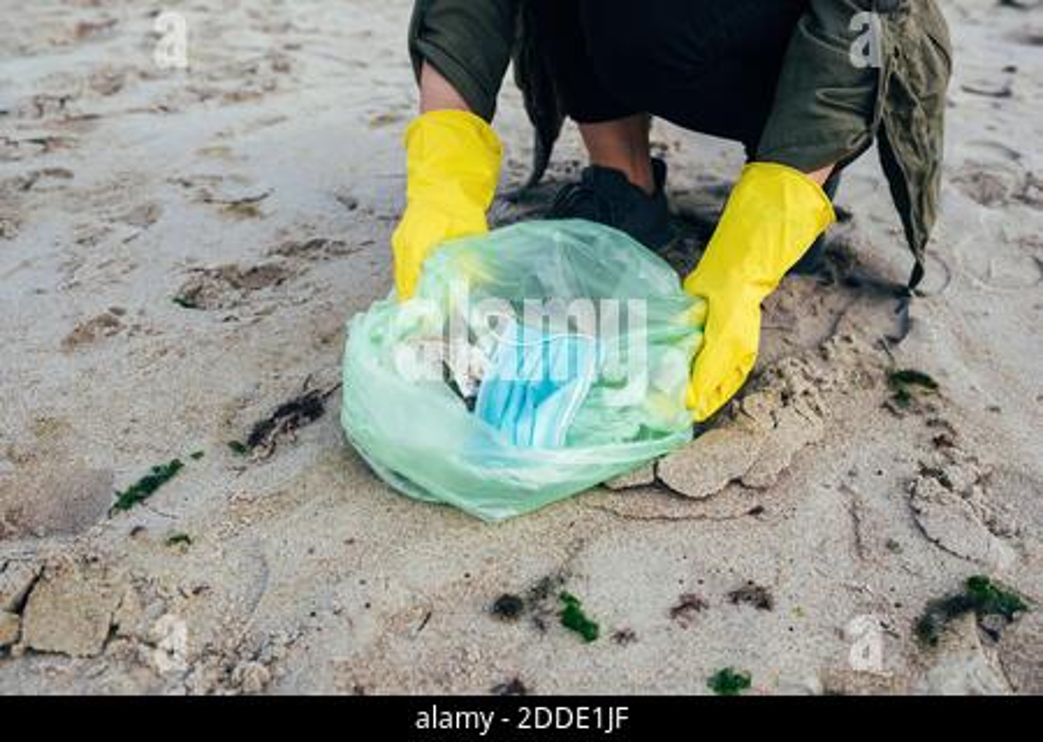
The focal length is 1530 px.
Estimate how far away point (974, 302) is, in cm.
179.9
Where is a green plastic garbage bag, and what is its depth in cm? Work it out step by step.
Location: (471, 342)
Endpoints: (346, 425), (703, 309)
Span in the image = √((703 − 346)² + (425 − 309)²) = 375 px
Real span ≈ 36.4 cm
Distance from the camera = focal length × real span / span in the image = 1530 × 36.4 / 375 = 148.5 cm
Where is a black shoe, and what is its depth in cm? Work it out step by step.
Location: (620, 205)
Endpoints: (559, 191), (673, 226)
Span in the image = √((673 − 559)² + (226 − 191)²) = 119 px
Real span ≈ 14.4 cm
Distance from the camera = focal length × real span / span in the image = 1530 × 14.4 / 119 = 185.1 cm
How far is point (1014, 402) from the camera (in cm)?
162.6
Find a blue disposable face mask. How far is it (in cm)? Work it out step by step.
Location: (536, 386)
Endpoints: (501, 432), (575, 335)
Span in the image = √((575 − 501)² + (432 − 335)²) = 122 px
Real span ≈ 11.7 cm
Distance from the camera = focal length × real span / span in the image = 1530 × 11.7 / 122 = 146.7 cm
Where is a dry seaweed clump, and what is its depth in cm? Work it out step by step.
Location: (967, 604)
Endpoints: (916, 624), (1020, 597)
Span in the image = √((1020 − 916)² + (624 − 597)²) = 107 px
Real span ≈ 9.6 cm
Distance from the camera = focal length × real span / span in the image = 1530 × 9.6 / 107 = 137.3 cm
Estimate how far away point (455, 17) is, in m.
1.66
